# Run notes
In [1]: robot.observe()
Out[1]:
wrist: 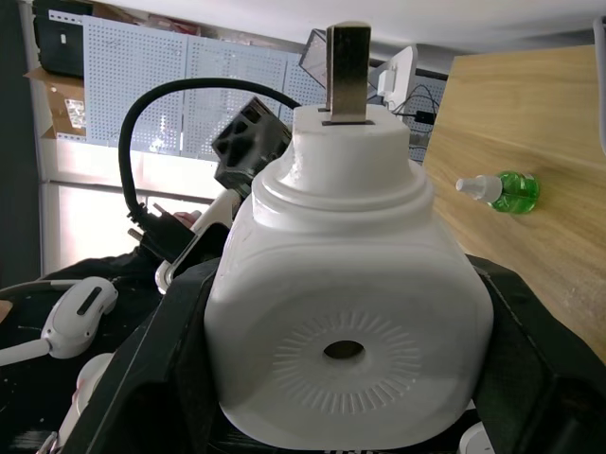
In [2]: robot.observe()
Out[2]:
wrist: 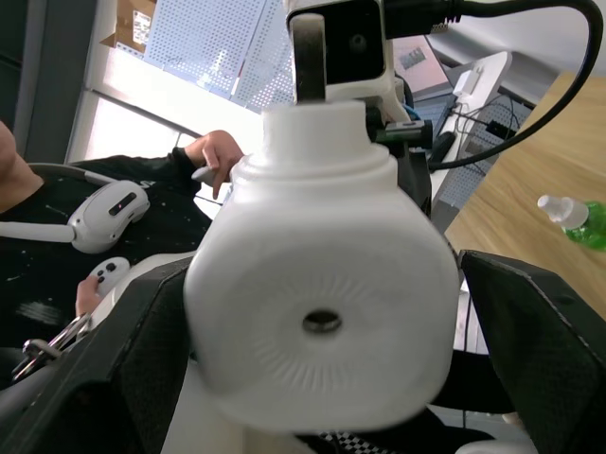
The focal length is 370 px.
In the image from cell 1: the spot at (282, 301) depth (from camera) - 65 millimeters.
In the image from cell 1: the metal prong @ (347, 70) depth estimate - 70 millimeters.
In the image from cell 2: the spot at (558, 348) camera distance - 65 millimeters.
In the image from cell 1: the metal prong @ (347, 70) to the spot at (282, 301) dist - 45 millimeters.
